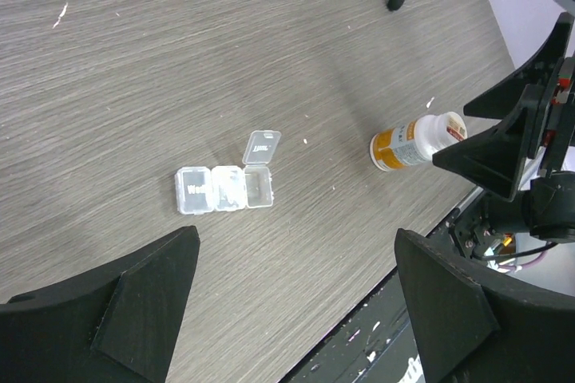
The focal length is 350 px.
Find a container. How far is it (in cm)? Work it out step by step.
Position in the image: (404, 147)
Edge pixels: (372, 159), (464, 124)
Size in the image = sqrt((464 - 372)^2 + (159 - 124)^2) = 98 px
True size ≈ 11.0 cm
Depth = focal length * true size / size in the image = 350 * 11.0 / 98 = 39.3 cm
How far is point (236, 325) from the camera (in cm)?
31.9
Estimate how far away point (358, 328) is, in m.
0.390
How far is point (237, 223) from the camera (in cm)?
33.1
